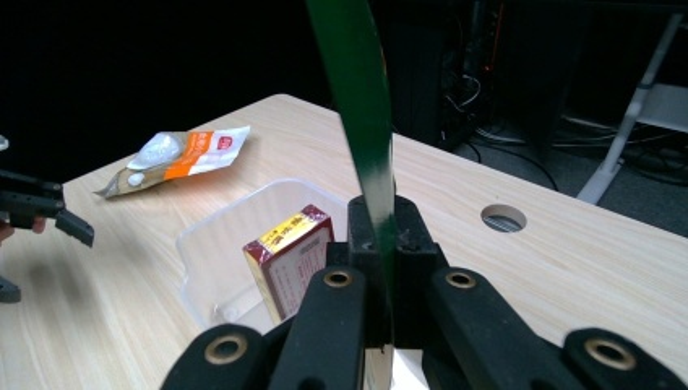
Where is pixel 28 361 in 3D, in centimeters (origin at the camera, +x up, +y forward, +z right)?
(-15.2, 32.1, -28.8)

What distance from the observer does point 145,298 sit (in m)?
0.37

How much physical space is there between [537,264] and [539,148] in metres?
1.42

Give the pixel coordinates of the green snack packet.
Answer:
(362, 122)

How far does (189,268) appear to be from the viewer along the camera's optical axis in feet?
1.02

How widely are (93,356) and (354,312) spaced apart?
36.8 cm

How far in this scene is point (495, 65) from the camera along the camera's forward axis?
5.511ft

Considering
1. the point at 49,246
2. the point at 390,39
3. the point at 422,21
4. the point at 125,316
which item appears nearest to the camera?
the point at 125,316

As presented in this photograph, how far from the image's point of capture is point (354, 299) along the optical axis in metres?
0.06

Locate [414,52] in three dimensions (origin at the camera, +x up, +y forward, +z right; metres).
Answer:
(0.555, 1.374, 0.277)

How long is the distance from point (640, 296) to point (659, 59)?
1314 mm

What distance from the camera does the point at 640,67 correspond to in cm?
161.0

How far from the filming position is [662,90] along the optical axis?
1.28 metres

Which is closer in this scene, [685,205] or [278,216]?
[278,216]

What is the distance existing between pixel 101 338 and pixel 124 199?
23.9 centimetres

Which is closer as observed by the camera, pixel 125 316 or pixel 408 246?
pixel 408 246

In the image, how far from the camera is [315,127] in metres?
0.63

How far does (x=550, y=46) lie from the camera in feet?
4.43
